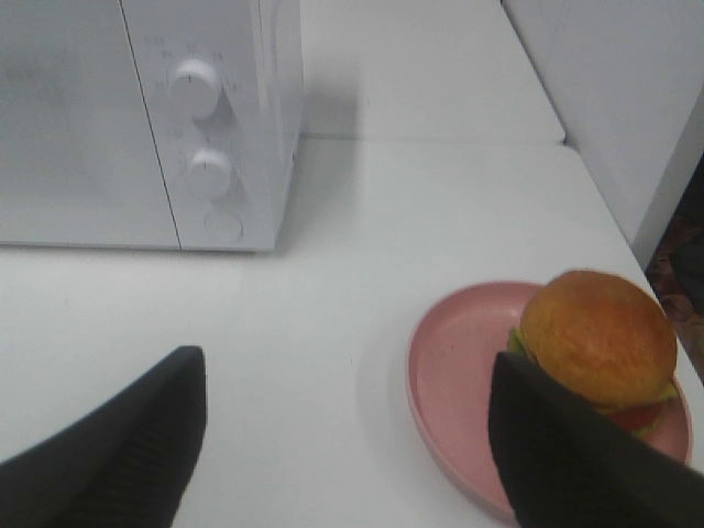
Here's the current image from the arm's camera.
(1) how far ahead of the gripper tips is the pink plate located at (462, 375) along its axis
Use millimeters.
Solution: ~266 millimeters
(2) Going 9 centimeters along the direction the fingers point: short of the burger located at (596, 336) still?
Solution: Yes
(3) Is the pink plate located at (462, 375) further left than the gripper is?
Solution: No
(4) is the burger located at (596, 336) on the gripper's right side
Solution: Yes
